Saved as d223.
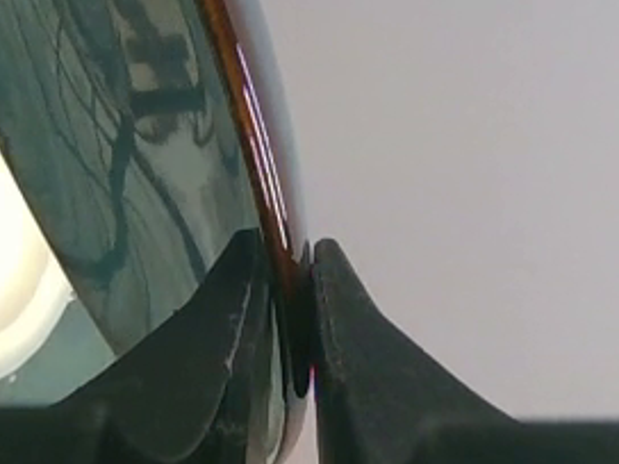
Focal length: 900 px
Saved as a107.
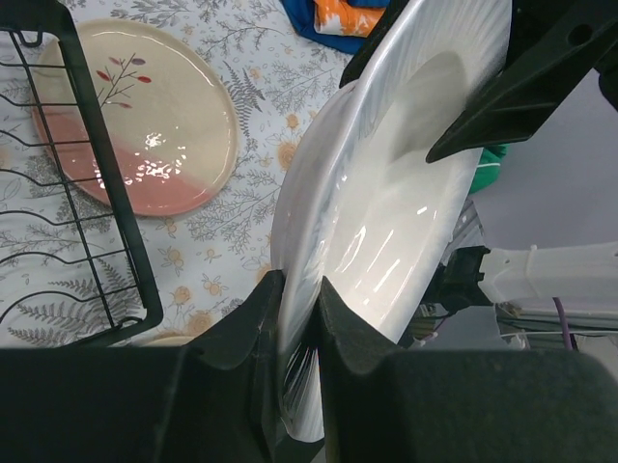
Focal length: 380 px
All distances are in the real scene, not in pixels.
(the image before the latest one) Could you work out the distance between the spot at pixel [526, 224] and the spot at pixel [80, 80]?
51.5 centimeters or so.

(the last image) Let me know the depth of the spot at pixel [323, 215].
The depth is 10.6 centimeters.

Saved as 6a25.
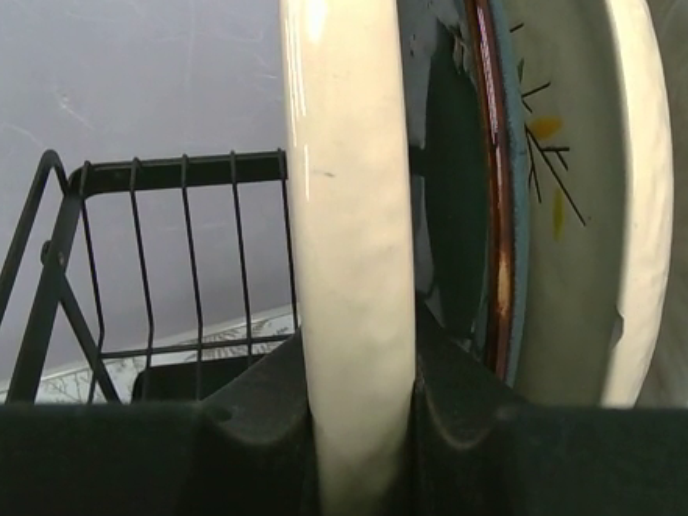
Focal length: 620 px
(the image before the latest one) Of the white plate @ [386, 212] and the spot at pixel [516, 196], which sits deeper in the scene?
The spot at pixel [516, 196].

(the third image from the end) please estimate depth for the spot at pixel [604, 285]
I'd estimate 66.6 centimeters.

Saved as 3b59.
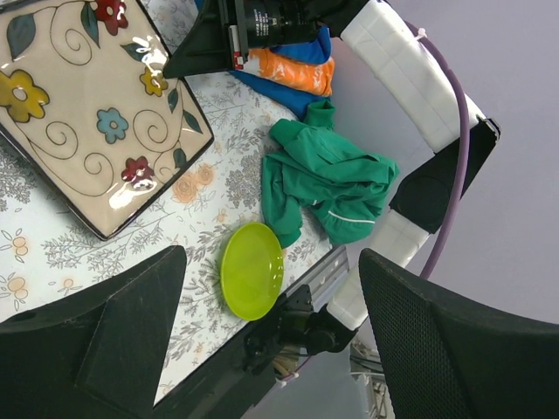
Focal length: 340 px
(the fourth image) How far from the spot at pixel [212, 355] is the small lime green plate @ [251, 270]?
Estimated: 13.8 centimeters.

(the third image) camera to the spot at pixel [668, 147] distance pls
It's 11.3 centimeters away.

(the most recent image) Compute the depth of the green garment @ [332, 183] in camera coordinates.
The depth is 57.3 centimeters.

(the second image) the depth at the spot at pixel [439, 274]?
59.0 centimeters or so.

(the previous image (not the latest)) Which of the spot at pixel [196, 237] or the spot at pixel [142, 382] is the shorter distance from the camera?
That would be the spot at pixel [142, 382].

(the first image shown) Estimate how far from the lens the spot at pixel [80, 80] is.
17.6 centimeters, roughly.

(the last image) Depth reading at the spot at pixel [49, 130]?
I'd say 32.3 centimeters.

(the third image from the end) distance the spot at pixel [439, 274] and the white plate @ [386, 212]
Approximately 41.3 centimeters.

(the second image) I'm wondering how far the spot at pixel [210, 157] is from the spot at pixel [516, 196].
My estimate is 63.0 centimeters.

